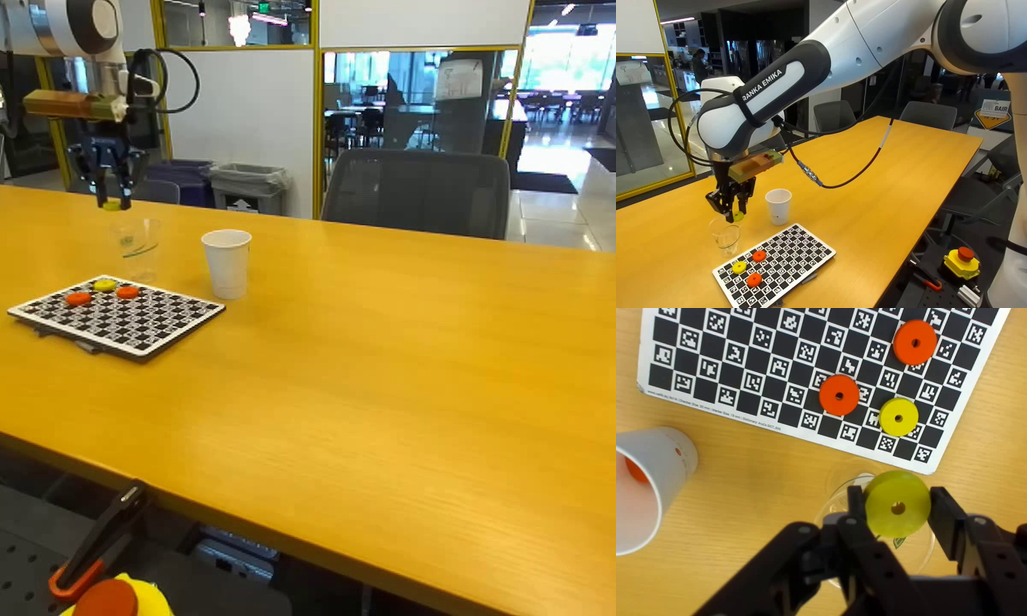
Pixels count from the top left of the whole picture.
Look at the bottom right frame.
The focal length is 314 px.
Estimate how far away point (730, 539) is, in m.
0.350
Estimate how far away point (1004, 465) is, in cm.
34.0
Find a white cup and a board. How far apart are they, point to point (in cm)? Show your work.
White cup: pixel (666, 451), depth ≈ 25.3 cm
Board: pixel (736, 381), depth ≈ 28.9 cm
Difference in the image plane ≈ 8.0 cm
Depth difference = 28.9 − 25.3 = 3.6 cm
Total distance = √(difference in the image plane² + depth difference²) = √(8.0² + 3.6²) = 8.8 cm
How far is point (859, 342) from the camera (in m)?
0.280
